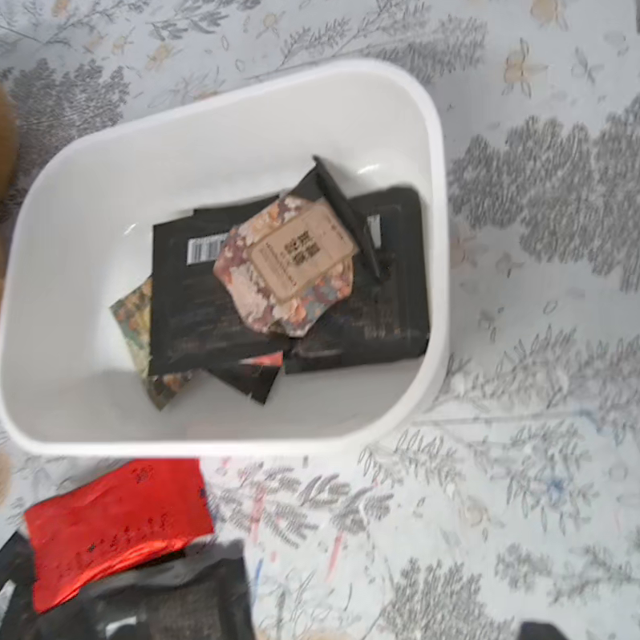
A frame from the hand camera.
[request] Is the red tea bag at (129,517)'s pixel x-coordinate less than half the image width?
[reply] yes
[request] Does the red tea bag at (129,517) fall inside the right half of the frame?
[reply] no
